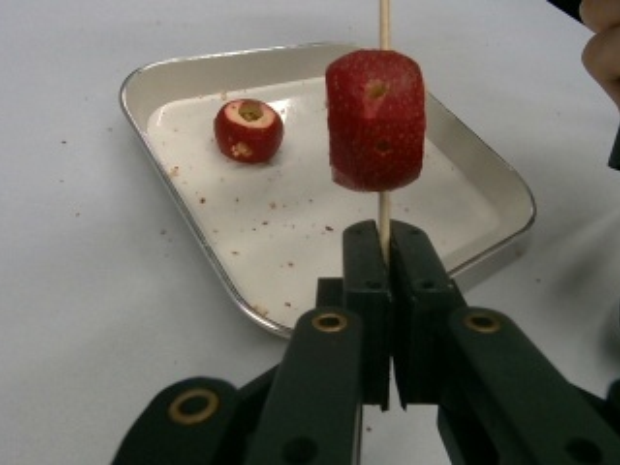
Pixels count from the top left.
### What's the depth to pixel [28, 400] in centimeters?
11.9

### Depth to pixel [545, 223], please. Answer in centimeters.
21.0

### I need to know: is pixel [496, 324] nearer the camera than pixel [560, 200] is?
yes

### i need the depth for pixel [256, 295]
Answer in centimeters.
14.9

